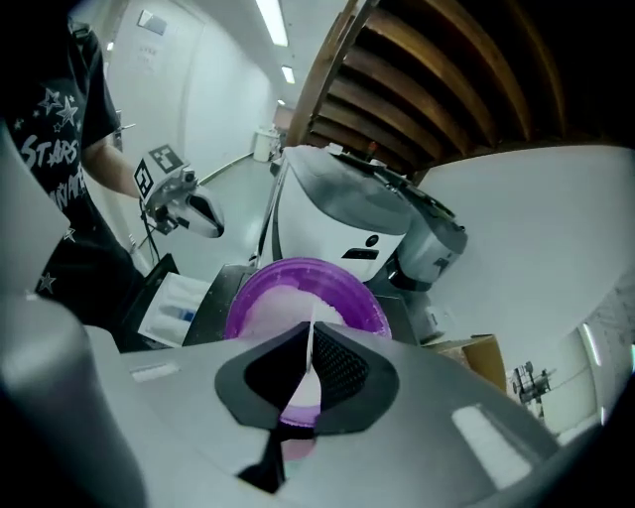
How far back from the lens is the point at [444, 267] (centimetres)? It's about 79.6 cm away.
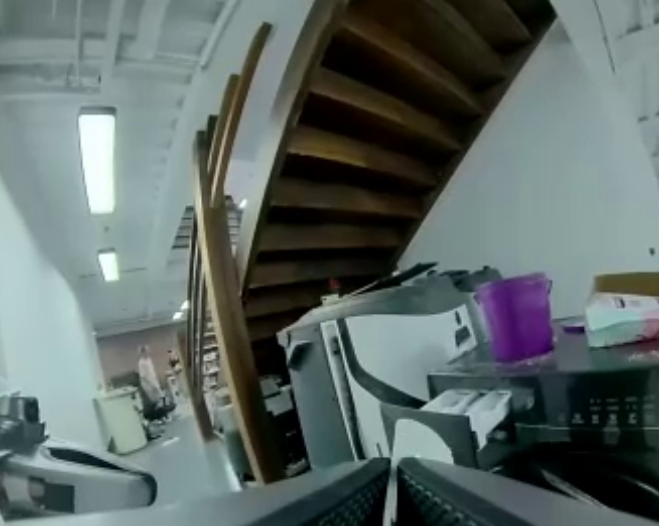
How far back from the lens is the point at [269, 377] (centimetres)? It's about 195.2 cm away.
